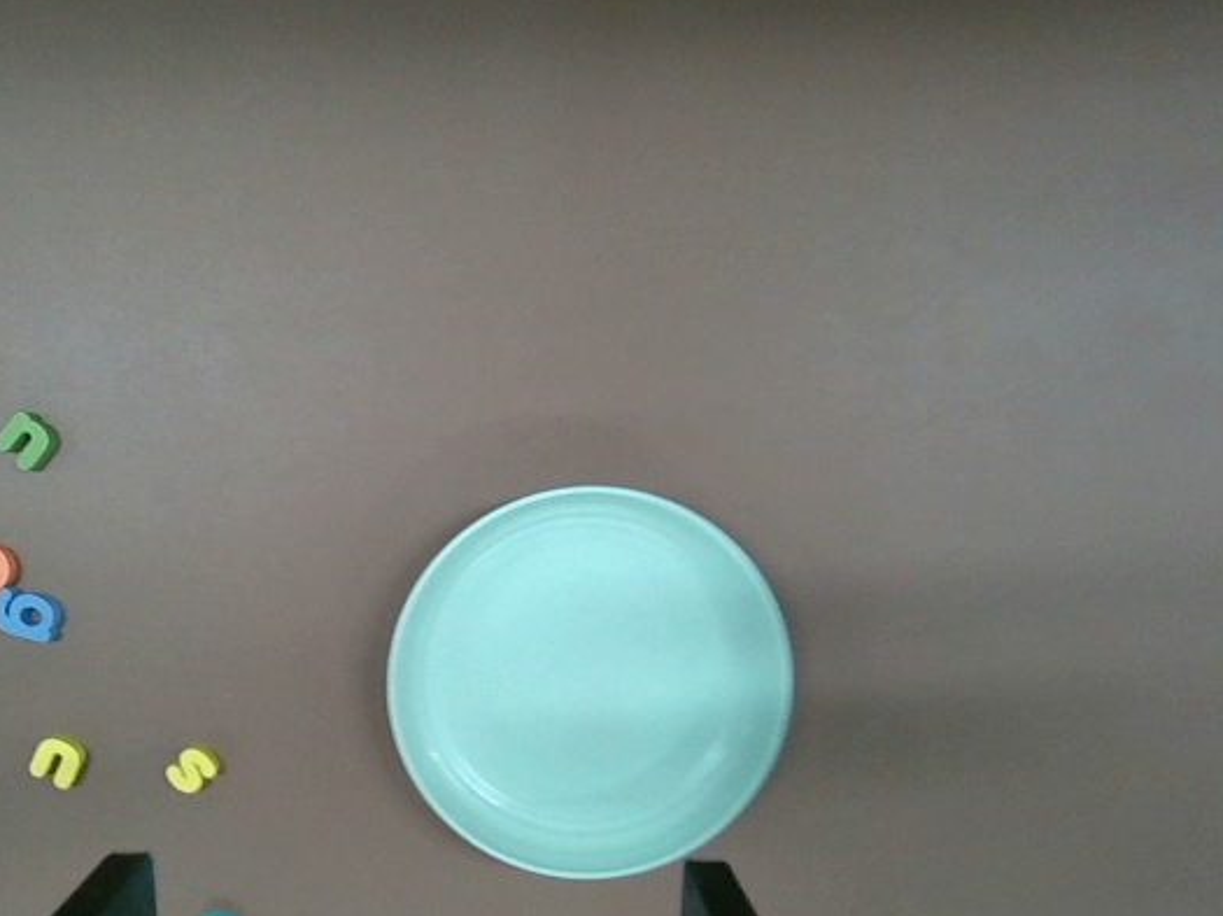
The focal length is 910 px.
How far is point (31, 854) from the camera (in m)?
0.488
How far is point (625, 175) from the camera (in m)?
0.445
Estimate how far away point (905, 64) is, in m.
0.437
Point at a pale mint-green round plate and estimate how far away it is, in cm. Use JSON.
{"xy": [590, 663], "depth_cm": 46.5}
